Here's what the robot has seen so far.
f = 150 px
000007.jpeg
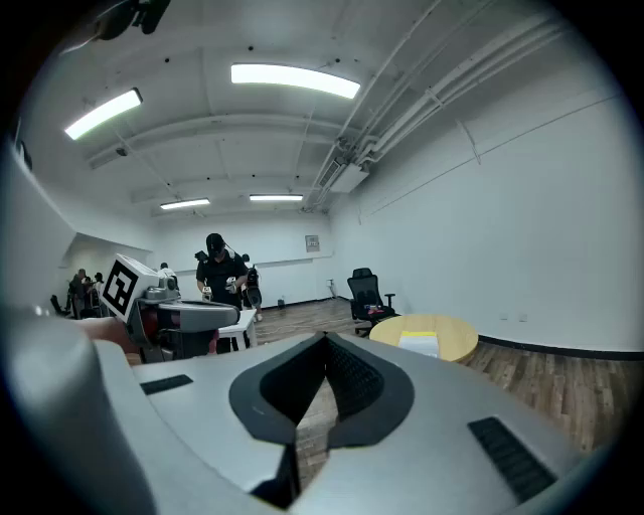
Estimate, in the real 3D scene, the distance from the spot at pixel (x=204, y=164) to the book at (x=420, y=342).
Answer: 4.16 meters
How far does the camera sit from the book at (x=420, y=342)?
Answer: 0.60 meters
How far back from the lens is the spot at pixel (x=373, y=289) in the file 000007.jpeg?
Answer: 2.45 meters
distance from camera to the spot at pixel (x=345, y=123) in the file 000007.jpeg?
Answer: 1.67 meters
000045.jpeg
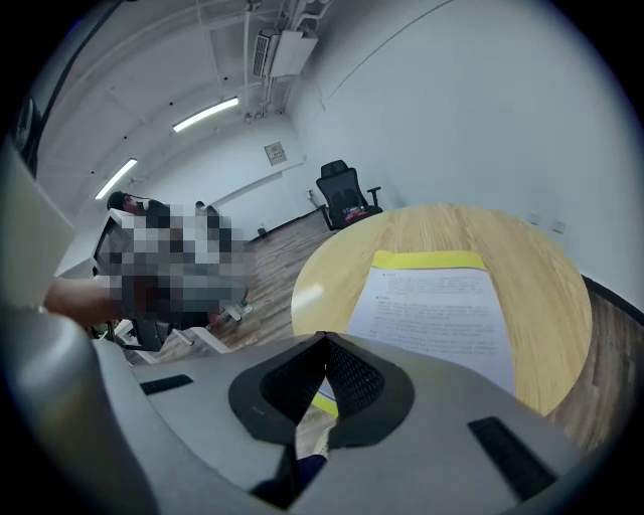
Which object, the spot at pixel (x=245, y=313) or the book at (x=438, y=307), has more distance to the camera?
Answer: The spot at pixel (x=245, y=313)
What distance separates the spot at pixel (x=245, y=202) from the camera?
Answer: 3.65 meters
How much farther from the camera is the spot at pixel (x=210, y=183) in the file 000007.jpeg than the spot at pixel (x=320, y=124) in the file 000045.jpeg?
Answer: 0.59 meters
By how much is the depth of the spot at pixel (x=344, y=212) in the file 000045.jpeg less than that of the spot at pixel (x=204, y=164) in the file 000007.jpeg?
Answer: 0.58 meters
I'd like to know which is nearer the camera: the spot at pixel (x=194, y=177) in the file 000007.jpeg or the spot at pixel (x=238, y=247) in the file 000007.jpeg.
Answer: The spot at pixel (x=194, y=177) in the file 000007.jpeg
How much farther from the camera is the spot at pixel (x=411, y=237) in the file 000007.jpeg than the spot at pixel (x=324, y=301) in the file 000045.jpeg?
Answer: 1.99 meters
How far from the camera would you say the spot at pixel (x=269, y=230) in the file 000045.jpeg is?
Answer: 4.16 meters
